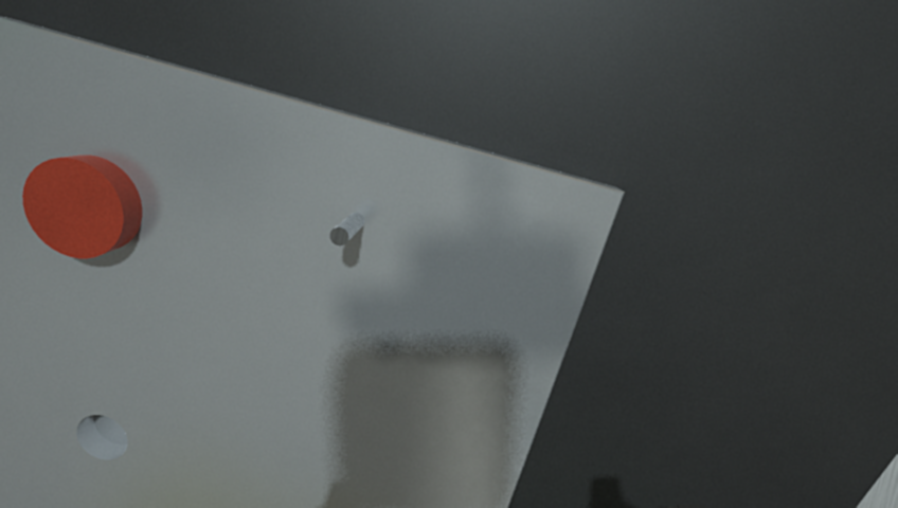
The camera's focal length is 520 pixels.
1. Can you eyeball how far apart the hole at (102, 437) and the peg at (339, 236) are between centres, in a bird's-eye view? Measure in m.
0.112
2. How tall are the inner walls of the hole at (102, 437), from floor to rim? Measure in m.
0.008
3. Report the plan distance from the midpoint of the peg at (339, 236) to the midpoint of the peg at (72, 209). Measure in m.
0.074
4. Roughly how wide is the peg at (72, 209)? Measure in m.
0.027
